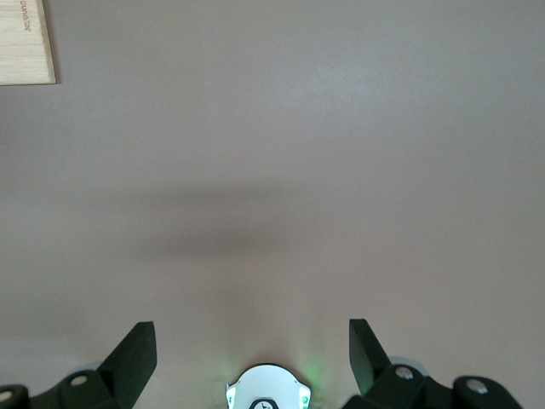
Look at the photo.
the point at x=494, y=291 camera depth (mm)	664
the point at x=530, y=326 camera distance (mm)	679
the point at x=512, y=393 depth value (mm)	717
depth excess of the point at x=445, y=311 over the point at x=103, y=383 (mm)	573
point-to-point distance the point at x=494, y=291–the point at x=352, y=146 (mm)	418
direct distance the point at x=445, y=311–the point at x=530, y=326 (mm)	180
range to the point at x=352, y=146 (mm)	610
